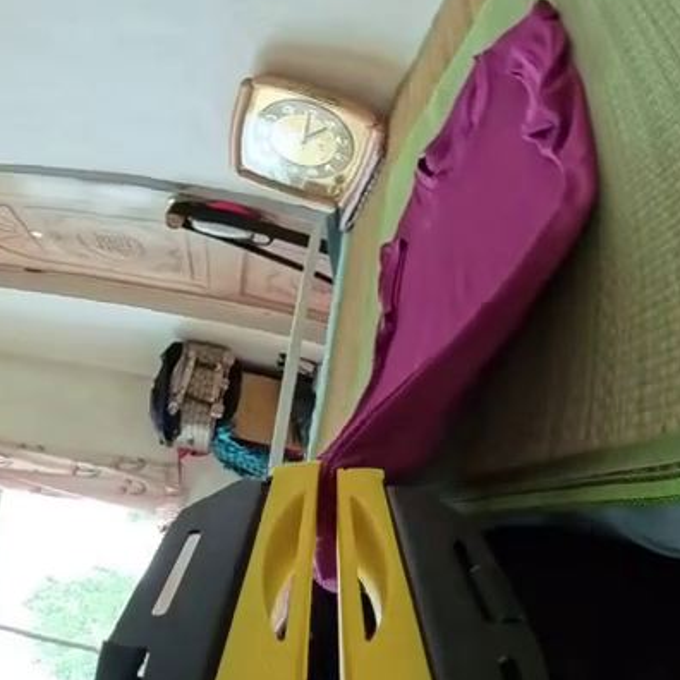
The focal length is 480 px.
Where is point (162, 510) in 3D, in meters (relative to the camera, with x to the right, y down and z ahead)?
(-1.196, 1.089, 2.894)

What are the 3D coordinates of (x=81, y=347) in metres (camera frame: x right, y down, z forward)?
(-1.696, -0.026, 2.925)

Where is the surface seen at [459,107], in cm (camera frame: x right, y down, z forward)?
(16.7, -33.9, 65.5)

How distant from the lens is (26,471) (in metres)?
2.777

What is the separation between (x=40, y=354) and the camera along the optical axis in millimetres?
3069

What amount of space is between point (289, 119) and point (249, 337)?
4.908 ft

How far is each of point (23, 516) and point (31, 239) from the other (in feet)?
7.260

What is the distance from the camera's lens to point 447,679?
58mm

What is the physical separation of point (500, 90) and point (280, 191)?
0.980 meters

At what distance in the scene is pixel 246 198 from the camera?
1.602m

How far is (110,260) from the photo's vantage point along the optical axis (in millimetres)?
2123

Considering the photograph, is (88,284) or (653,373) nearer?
(653,373)

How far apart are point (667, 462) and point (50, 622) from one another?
3.940 meters

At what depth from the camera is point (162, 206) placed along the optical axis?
1.687 m

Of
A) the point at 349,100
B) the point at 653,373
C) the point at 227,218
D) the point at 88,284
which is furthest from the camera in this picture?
the point at 88,284

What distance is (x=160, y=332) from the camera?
262.7cm

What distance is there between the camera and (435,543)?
8.6 cm

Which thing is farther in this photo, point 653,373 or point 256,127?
point 256,127

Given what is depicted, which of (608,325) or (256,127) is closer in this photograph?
(608,325)

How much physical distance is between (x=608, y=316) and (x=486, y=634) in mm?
273

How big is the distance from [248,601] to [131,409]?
134.37 inches

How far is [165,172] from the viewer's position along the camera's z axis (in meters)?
1.517

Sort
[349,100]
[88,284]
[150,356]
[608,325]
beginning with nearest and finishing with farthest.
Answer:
[608,325], [349,100], [88,284], [150,356]
